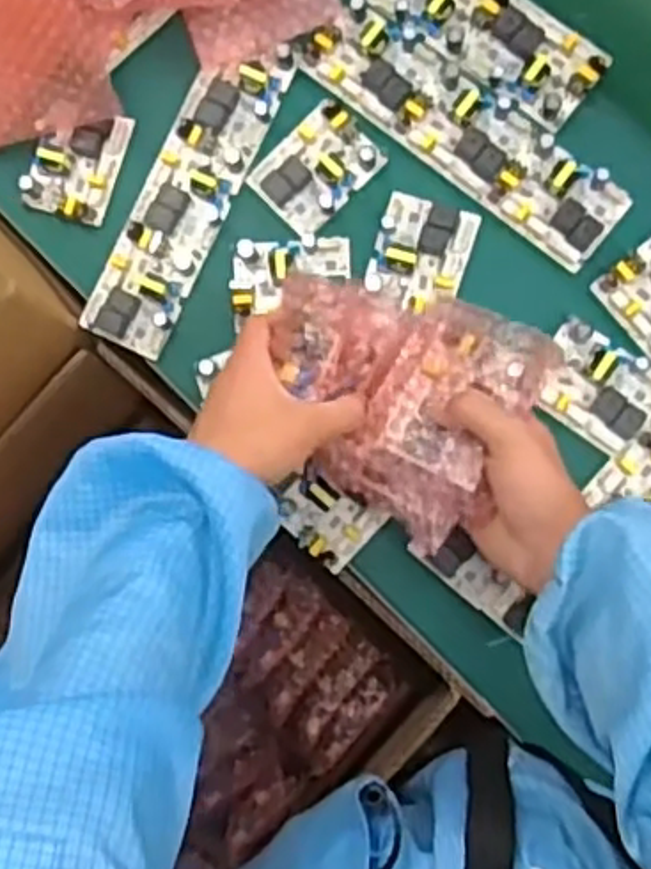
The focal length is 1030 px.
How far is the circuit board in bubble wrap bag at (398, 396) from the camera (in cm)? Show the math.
Endpoints: (294, 273), (527, 413)
Real size ≈ 15.8 cm
Size in the image = √((527 − 294)² + (413 − 273)²) = 272 px
Depth = focal length × real size / size in the image = 1030 × 15.8 / 272 = 59.8 cm
